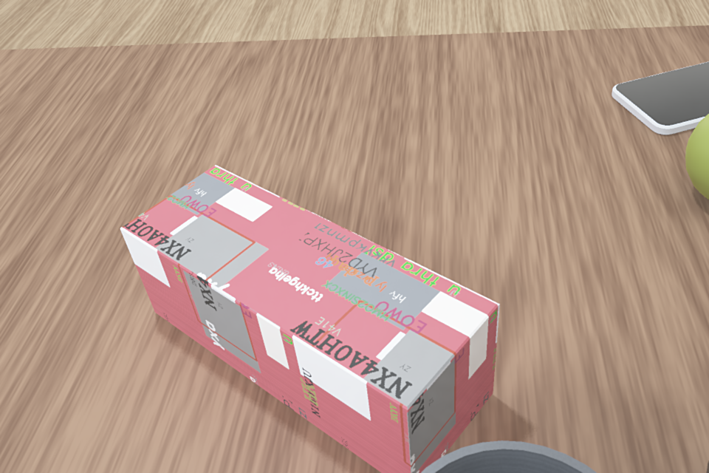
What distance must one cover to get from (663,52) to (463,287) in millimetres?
407

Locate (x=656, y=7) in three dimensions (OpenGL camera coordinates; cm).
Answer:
(95.7, 72.8, -218.6)

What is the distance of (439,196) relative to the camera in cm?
48.7

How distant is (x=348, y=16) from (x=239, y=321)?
2.14 metres

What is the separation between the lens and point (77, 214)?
50.8 centimetres

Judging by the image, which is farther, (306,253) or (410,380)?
(306,253)

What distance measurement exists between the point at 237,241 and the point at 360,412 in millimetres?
113

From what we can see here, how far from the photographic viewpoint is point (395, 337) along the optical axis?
0.30 metres

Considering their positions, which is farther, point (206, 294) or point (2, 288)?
point (2, 288)

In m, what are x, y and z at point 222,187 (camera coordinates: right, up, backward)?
(-0.076, 0.028, -0.399)

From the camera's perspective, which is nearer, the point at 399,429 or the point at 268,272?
the point at 399,429

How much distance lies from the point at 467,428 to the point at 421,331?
0.242 ft

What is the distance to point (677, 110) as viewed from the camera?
0.53m

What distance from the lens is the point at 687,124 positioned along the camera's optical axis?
514 mm

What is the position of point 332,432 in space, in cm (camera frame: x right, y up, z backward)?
(-1.1, -9.8, -34.4)

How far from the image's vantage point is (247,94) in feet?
2.03

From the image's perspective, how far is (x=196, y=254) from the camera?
1.172 feet

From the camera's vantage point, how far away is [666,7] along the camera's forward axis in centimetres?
217.6

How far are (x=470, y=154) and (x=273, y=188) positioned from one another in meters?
0.15

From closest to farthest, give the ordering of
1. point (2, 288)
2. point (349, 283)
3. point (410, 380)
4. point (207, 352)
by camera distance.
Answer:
point (410, 380) → point (349, 283) → point (207, 352) → point (2, 288)

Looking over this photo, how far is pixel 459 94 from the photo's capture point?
58.7 cm

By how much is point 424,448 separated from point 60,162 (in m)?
0.40

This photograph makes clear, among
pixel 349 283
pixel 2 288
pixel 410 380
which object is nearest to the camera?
pixel 410 380
